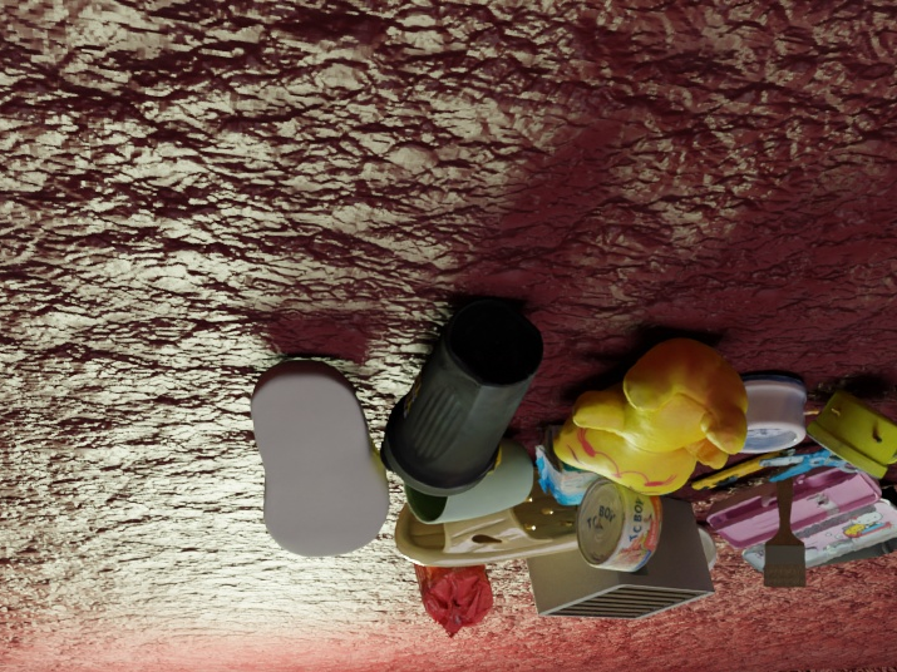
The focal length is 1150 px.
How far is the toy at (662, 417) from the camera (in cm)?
96.1
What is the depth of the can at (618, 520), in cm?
105.8
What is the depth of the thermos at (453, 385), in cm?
89.8
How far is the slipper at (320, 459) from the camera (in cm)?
99.9
